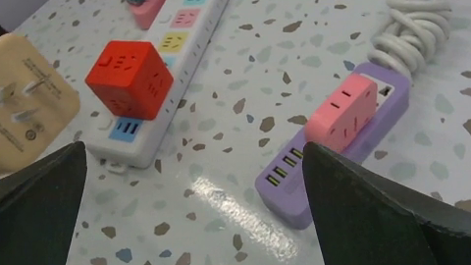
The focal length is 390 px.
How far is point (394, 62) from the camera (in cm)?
33.4
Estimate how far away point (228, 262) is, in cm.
32.3
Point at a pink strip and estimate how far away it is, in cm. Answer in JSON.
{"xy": [145, 14], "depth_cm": 53.8}
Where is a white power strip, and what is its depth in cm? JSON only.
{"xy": [175, 34], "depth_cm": 48.1}
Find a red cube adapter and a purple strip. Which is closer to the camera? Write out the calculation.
Red cube adapter: pixel (129, 79), depth ≈ 36.9 cm
Purple strip: pixel (294, 193), depth ≈ 30.6 cm
Compare the depths: 30.6 < 36.9
Answer: purple strip
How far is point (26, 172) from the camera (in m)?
0.109
